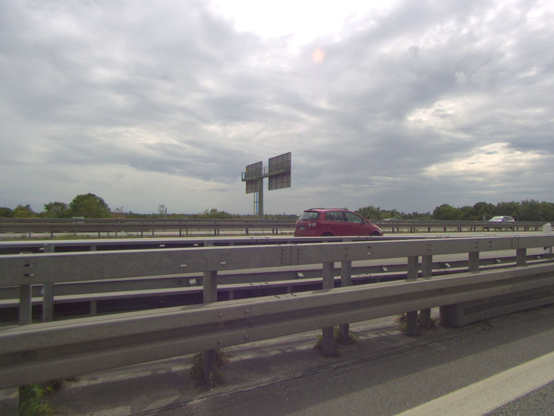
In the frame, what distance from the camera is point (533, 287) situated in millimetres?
5841

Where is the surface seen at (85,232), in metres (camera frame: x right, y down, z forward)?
(-10.34, 1.28, 18.74)

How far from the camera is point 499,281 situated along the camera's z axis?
15.7 feet

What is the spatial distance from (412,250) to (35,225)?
17.1 m

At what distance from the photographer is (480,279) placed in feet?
15.0

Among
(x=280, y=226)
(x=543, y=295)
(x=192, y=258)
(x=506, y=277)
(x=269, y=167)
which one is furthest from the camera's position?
(x=269, y=167)

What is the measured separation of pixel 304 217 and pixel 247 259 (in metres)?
10.7

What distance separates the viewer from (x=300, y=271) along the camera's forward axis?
14.1 ft

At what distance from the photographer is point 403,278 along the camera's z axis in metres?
4.15

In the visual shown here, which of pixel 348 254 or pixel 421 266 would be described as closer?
pixel 348 254

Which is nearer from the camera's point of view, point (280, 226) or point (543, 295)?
point (543, 295)

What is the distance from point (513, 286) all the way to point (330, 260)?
3.08 meters

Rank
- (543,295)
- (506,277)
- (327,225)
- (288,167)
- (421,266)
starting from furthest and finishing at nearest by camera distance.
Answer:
(288,167) → (327,225) → (543,295) → (506,277) → (421,266)

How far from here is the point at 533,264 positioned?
5.28 m

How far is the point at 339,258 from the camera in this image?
3562 mm

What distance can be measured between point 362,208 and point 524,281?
217 feet

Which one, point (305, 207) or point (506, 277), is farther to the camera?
point (305, 207)

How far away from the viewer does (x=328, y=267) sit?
367cm

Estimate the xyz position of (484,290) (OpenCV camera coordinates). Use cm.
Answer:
(267, 101, 452)

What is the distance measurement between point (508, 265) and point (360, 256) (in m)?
3.19

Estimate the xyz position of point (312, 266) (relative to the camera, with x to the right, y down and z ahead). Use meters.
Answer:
(0.43, 0.67, 4.19)

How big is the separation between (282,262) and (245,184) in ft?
173

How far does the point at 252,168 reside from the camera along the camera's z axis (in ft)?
175
